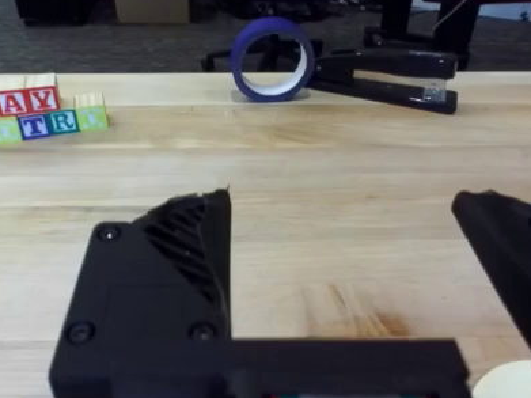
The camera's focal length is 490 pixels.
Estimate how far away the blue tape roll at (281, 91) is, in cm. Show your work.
True size ≈ 9.7 cm
Edges: (272, 16), (272, 101)
Apparent size = 101 - 16 = 85 px
Depth = focal length * true size / apparent size = 490 * 9.7 / 85 = 55.9 cm
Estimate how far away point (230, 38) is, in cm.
311.3
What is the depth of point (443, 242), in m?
0.409
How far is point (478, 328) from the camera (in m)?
0.342
